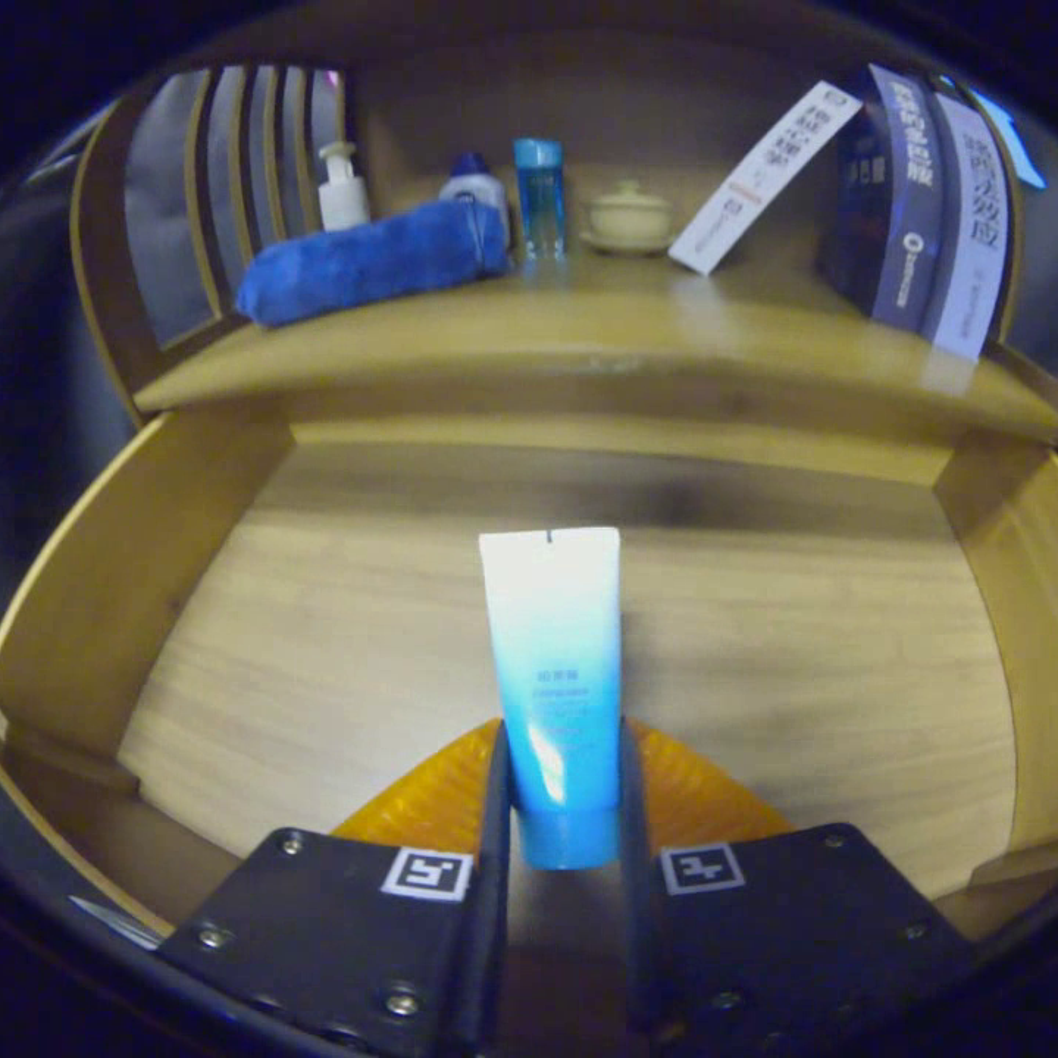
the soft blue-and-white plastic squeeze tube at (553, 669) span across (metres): 0.032
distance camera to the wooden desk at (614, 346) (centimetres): 16.3
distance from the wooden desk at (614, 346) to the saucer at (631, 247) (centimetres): 25.1
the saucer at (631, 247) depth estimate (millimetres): 317
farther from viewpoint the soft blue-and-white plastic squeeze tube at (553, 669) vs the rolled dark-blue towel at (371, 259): rolled dark-blue towel
